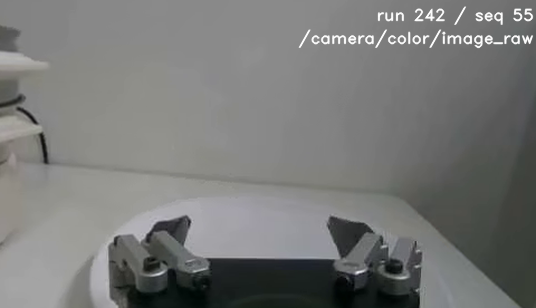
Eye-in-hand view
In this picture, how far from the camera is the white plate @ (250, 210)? Depth: 47.1 cm.
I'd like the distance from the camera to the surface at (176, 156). 63.5 cm.
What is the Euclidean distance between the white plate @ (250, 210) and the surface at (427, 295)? Approximately 22.1 cm.
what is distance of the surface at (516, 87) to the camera About 62.0 cm.
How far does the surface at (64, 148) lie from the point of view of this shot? 62.7 cm, roughly.
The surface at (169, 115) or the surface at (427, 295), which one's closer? The surface at (427, 295) is closer to the camera.
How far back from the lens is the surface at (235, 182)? Depth: 64.1 cm.
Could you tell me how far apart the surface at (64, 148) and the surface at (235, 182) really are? About 31.1 cm apart.
